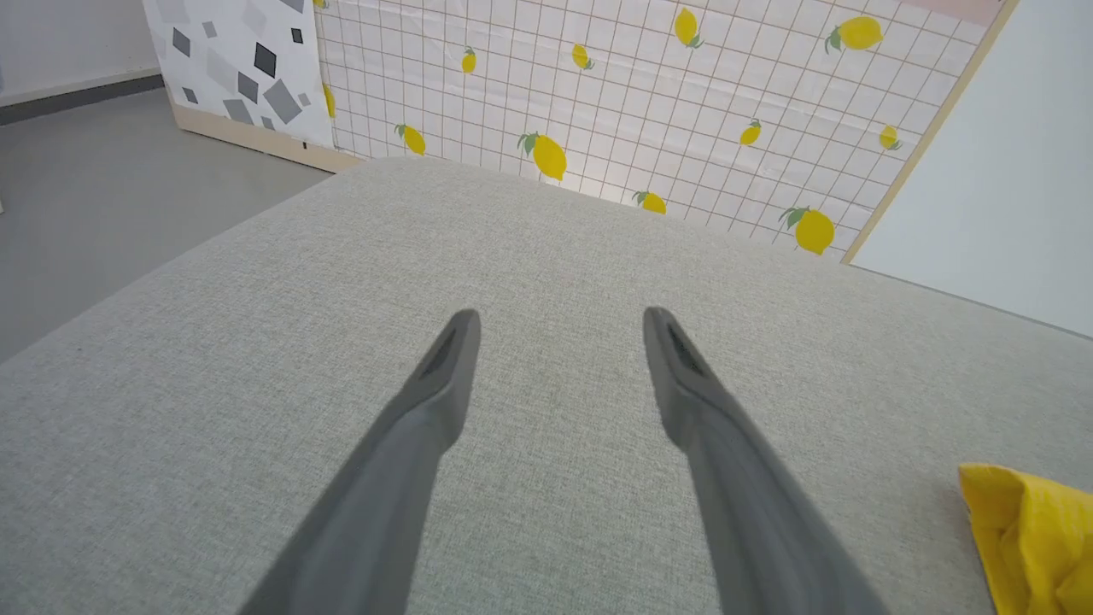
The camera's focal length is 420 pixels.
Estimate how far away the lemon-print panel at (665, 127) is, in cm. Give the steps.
True span ≈ 128.8 cm
Opposite edges: (333, 127), (928, 127)
Span in the image = 928 - 333 = 595 px
Distance = focal length × true span / span in the image = 420 × 128.8 / 595 = 90.9 cm
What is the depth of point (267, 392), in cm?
19.8
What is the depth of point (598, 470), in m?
0.188
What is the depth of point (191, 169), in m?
1.089
